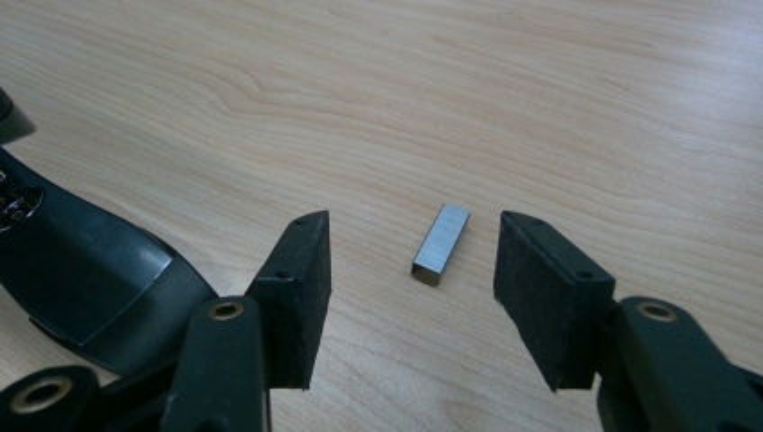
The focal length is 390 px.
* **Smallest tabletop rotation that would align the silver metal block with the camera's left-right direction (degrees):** 64
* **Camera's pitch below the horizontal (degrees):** 52
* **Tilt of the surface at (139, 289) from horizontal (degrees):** 5
